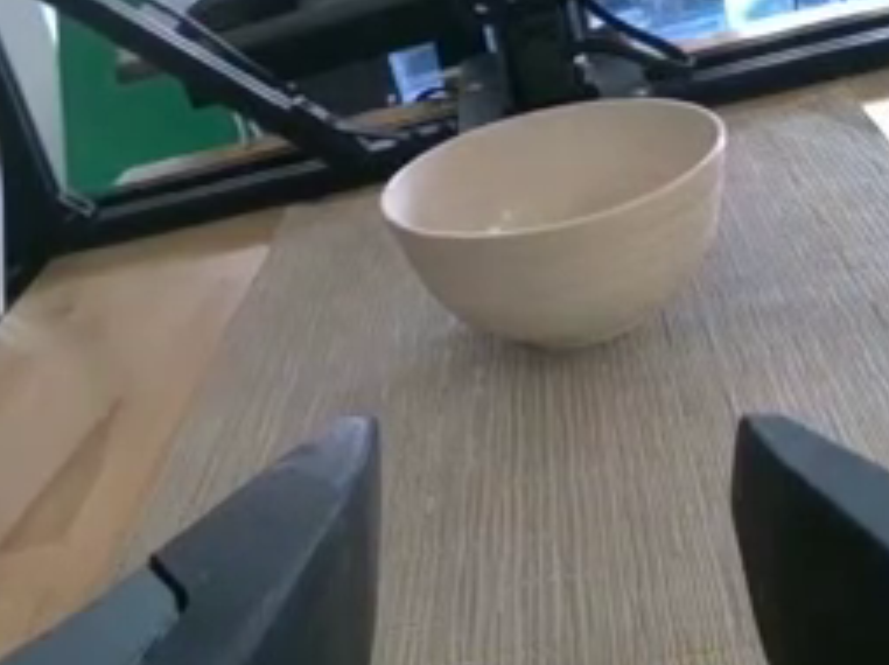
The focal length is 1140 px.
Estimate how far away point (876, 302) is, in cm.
46.3
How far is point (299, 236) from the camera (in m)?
0.707
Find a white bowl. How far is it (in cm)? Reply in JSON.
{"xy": [579, 246], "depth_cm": 43.3}
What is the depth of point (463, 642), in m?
0.339
